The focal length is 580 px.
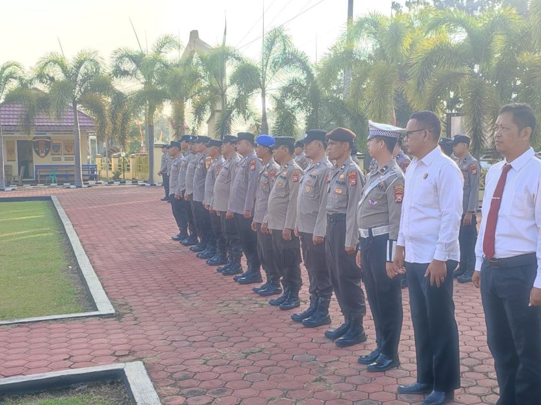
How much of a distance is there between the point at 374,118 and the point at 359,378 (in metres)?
13.6

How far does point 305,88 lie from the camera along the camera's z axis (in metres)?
20.2

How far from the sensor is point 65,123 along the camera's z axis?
29251 millimetres

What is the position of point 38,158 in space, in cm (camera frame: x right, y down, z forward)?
(-1143, -219, 2969)

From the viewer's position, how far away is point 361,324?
518cm

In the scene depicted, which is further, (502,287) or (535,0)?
(535,0)

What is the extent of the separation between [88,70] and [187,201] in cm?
1724

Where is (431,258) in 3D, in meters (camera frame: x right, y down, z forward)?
(1.05, 0.37, 3.77)

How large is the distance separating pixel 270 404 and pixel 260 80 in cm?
1812

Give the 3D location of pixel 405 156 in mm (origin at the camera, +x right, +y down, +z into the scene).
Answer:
(1706, -585, 7312)

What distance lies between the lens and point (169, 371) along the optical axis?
4.56m

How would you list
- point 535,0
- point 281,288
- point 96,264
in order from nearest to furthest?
point 281,288 → point 96,264 → point 535,0

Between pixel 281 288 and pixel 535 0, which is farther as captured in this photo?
pixel 535 0

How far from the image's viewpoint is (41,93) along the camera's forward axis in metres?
25.4

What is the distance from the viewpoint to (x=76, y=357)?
16.1 ft

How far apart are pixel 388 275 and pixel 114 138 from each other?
75.2 ft

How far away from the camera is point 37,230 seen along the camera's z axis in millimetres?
12840

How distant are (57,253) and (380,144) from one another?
7230mm

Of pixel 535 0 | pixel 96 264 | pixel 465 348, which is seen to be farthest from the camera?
pixel 535 0

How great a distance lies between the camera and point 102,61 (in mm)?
26065

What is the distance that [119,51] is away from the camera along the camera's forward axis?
26.4 metres

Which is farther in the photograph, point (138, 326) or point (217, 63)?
point (217, 63)

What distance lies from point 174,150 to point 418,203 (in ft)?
33.5
